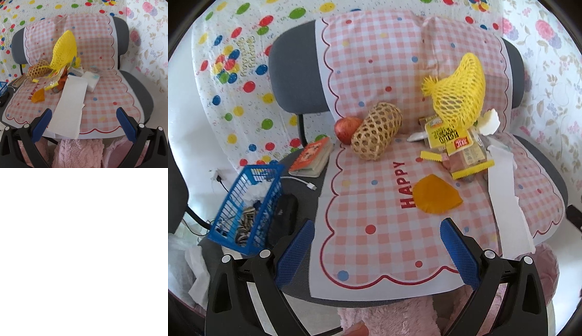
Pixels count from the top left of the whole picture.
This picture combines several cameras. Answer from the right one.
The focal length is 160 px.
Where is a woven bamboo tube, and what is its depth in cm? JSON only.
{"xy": [376, 134], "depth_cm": 29.2}
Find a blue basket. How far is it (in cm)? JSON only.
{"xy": [245, 204], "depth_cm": 21.9}
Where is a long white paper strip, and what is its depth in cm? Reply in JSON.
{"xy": [507, 204], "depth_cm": 21.3}
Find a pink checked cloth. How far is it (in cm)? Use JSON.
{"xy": [375, 206], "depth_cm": 24.6}
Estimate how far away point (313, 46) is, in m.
0.268
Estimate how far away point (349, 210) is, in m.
0.246
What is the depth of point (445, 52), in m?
0.284
